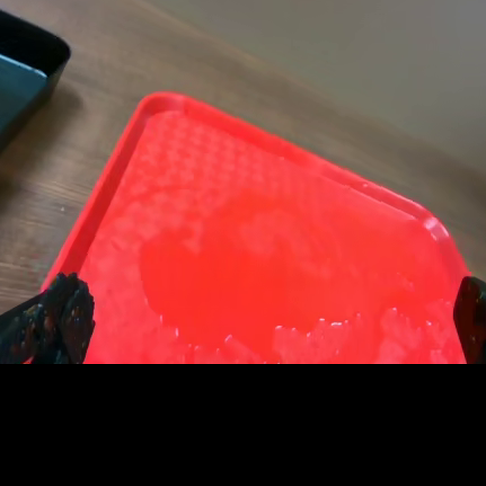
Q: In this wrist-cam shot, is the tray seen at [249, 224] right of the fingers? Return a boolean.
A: false
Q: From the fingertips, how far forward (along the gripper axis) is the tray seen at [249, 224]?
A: 19.7 cm
